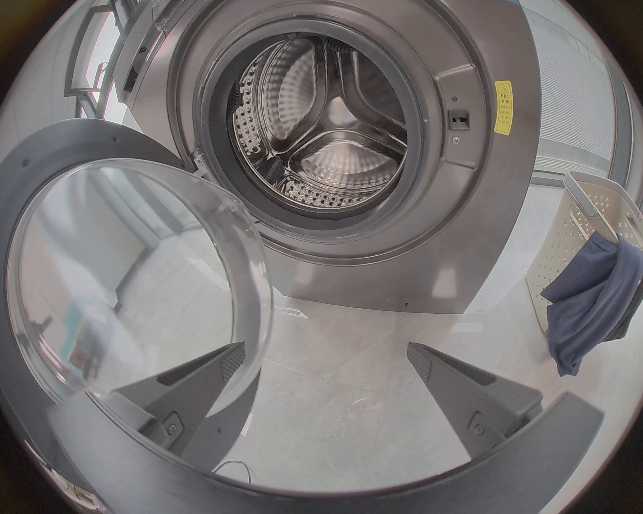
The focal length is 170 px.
The estimated depth of the point at [284, 382] from the camera is 17.7 inches.
Of the point at [381, 146] and the point at [409, 154], the more distant from the viewpoint is the point at [381, 146].
From where the picture was taken, the point at [298, 392] is about 16.5 inches away.
